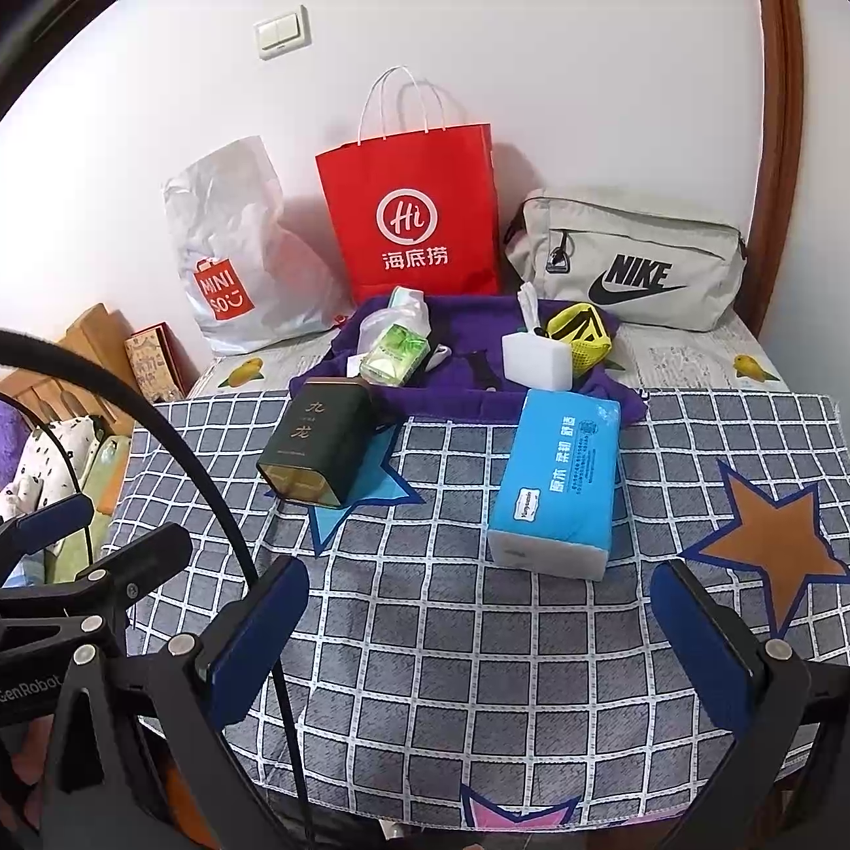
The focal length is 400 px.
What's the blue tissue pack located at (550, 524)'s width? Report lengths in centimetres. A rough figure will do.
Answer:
~8 centimetres.
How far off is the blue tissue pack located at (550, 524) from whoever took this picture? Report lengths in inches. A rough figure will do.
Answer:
~11 inches.
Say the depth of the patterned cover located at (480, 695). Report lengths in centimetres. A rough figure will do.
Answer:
~25 centimetres.
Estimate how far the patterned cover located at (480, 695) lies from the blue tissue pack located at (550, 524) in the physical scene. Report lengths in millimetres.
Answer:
~136 millimetres.
